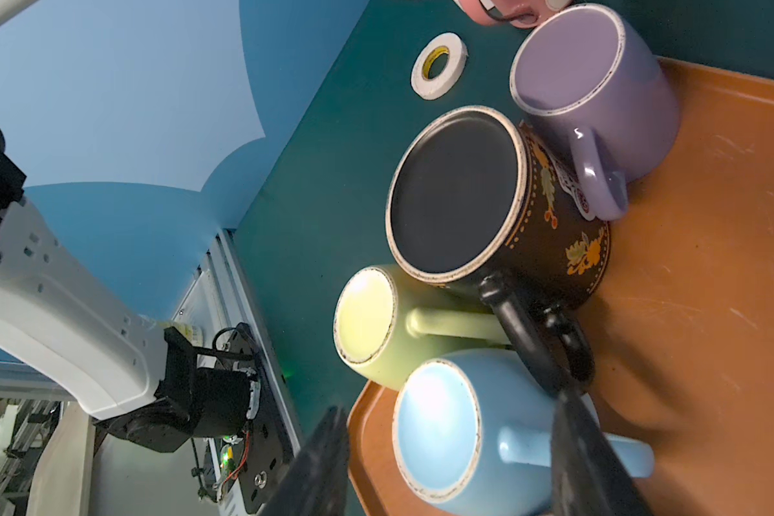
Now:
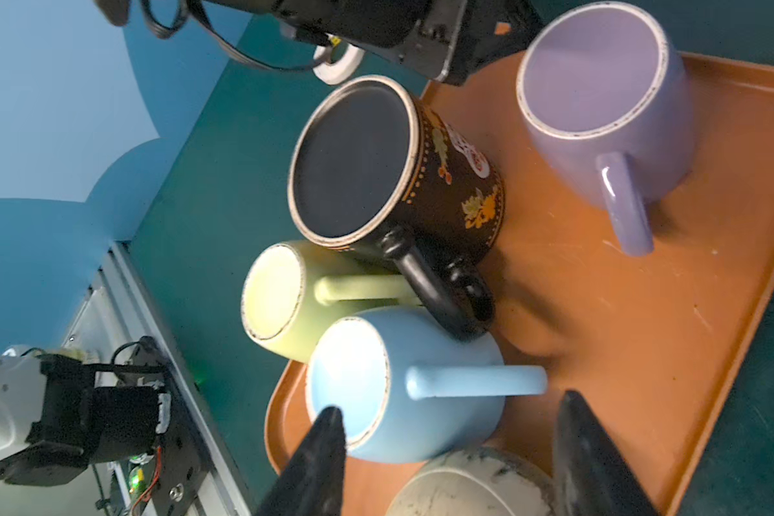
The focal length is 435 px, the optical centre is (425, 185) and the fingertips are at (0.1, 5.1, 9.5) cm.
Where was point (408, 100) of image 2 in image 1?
[517, 135]
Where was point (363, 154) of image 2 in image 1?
[464, 188]
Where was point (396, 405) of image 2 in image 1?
[486, 465]
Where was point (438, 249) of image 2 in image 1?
[534, 292]
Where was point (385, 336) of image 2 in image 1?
[477, 387]
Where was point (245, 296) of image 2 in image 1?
[338, 315]
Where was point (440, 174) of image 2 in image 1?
[545, 218]
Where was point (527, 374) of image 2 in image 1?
[631, 449]
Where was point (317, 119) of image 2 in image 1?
[419, 145]
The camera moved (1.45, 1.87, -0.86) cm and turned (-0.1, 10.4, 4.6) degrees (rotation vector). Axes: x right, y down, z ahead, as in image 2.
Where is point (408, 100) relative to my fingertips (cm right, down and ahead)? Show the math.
In image 1: (517, 135)
Lens distortion: small, but non-square pixels can throw off triangulation
Depth by eye ≈ 24.6 cm
Right of the camera ≈ -0.9 cm
Down from the camera ≈ -4.4 cm
Offset = (right, down, depth) - fingertips = (-0.9, -4.4, 24.6) - (0.1, 5.1, 9.5) = (-1.0, -9.5, 15.1) cm
Would closing now pinch that exact spot? no
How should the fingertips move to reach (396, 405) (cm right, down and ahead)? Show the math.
In image 1: (486, 465)
Lens distortion: small
With the camera's turn undone = (486, 465) rotated by (0.1, -10.4, -4.6) degrees = (429, 458)
Disparity in y = 458 - 405 = 53 px
Pixels from centre = 458 - 185 = 273 px
Depth = (focal length × move down - pixels from centre × move ahead) / disparity = (435 × 1.87 - 273 × (-0.86)) / 53 = (813.45 - (-234.78)) / 53 = 1048.23 / 53 = 19.8 cm
Right of the camera ≈ -1.3 cm
Down from the camera ≈ 9.3 cm
Offset = (right, down, depth) - fingertips = (-1.3, 9.3, 19.8) - (0.1, 5.1, 9.5) = (-1.4, 4.2, 10.3) cm
Would closing now pinch that exact spot? no
